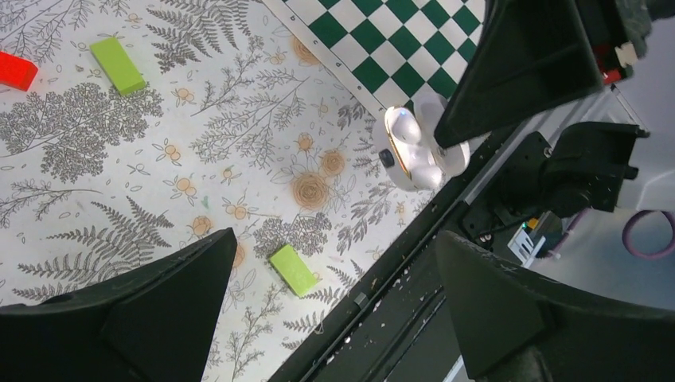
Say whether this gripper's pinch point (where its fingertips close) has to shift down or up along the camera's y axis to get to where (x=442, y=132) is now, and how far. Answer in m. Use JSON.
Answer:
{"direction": "up", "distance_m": 0.054}

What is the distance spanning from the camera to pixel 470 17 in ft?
1.618

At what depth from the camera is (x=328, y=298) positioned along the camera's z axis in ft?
1.189

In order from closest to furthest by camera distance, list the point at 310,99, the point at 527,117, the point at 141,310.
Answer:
the point at 141,310
the point at 527,117
the point at 310,99

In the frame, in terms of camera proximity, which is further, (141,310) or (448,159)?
(448,159)

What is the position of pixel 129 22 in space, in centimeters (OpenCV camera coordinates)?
(-21.1, -17.3, 34.1)

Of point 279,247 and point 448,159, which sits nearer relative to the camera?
point 448,159

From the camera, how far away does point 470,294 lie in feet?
0.376

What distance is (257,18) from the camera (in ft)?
1.268

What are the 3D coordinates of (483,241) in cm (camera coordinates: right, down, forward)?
(18.1, 5.9, 42.8)

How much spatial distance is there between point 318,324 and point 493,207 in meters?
0.265

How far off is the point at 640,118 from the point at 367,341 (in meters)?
0.608

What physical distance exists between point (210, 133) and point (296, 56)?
0.135 meters

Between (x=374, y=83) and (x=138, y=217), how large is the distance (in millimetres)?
298

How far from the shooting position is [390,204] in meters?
0.404

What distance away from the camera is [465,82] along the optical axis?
0.186 metres

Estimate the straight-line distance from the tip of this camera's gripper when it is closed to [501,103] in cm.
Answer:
11.8

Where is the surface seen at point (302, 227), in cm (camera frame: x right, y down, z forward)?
(-3.9, 3.5, 36.5)

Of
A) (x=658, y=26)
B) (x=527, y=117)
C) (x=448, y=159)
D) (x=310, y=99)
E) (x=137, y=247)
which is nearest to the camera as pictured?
(x=527, y=117)

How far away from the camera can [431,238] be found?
416 mm

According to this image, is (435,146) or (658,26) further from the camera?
(658,26)

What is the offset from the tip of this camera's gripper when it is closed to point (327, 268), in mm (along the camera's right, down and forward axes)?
(-10, 61, 218)

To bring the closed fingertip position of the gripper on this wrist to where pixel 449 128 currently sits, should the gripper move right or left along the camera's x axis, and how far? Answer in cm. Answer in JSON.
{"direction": "right", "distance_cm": 6.4}

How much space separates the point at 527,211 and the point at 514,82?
11.89 inches

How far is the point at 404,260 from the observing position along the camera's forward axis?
0.402 m

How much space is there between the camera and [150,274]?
9.1cm

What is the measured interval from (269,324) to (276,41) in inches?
12.12
